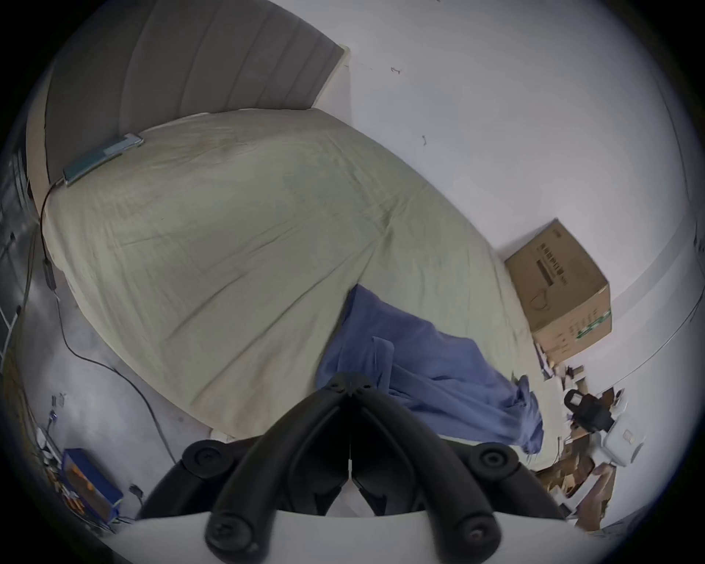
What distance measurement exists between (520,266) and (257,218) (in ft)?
4.68

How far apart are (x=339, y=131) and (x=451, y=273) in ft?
2.29

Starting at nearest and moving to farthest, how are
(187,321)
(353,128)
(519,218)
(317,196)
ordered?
(187,321) → (317,196) → (353,128) → (519,218)

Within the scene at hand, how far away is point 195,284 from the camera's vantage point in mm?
156

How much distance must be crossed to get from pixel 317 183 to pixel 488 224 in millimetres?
1161

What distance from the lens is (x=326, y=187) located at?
37.2 cm

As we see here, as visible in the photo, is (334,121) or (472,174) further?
(472,174)

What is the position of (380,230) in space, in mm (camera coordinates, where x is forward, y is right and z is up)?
(387, 53, 100)

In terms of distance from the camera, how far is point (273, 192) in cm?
28.4

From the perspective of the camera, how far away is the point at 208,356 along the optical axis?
0.13m

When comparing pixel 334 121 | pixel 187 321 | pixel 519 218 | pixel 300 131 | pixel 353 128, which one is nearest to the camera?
pixel 187 321

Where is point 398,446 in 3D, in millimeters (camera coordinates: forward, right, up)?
(52, 15, -52)

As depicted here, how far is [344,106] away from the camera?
0.84 meters

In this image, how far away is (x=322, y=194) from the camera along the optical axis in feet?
1.15

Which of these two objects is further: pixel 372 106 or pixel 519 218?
pixel 519 218

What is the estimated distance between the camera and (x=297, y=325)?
0.639 feet

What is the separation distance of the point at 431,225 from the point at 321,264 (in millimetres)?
448

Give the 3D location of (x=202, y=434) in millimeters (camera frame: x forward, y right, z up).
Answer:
(97, -109, -110)

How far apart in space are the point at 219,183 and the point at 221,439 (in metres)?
0.30

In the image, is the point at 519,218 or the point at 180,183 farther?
the point at 519,218

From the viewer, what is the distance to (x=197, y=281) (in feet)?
0.52

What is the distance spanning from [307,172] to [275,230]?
7.74 inches

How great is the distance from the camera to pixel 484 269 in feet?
2.28
